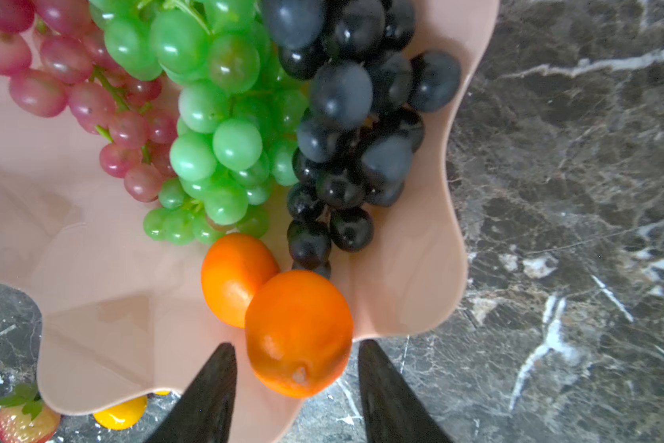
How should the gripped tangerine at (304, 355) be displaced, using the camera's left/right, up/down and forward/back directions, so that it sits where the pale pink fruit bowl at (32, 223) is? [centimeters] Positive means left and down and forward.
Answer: (15.1, -3.6, 6.2)
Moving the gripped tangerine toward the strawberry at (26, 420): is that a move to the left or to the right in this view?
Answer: left
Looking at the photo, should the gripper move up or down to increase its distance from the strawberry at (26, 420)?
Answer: up
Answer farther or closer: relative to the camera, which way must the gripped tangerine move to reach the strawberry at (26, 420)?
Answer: farther
